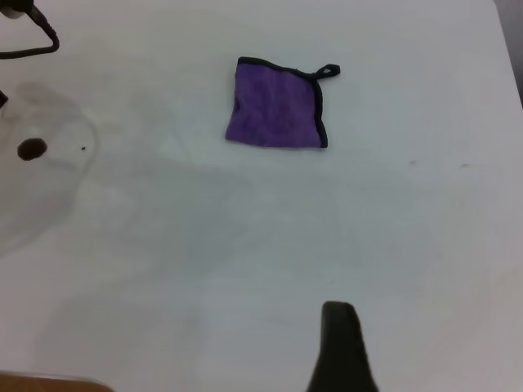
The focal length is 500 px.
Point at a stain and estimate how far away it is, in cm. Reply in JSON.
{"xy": [33, 149], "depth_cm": 55.5}
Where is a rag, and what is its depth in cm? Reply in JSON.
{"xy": [275, 105], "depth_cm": 58.1}
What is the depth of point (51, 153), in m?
0.554
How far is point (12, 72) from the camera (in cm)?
60.8
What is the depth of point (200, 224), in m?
0.518
